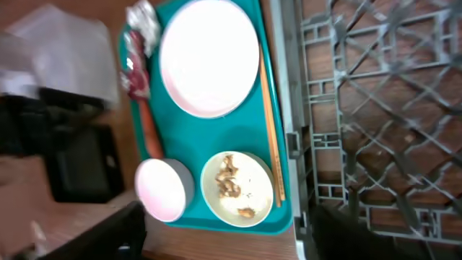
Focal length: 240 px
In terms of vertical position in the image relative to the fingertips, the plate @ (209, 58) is further up.
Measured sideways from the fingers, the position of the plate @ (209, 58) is 1.4 inches left.
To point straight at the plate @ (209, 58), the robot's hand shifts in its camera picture up.
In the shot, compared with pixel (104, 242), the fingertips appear higher.
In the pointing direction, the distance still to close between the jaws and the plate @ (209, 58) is 13.2 inches.
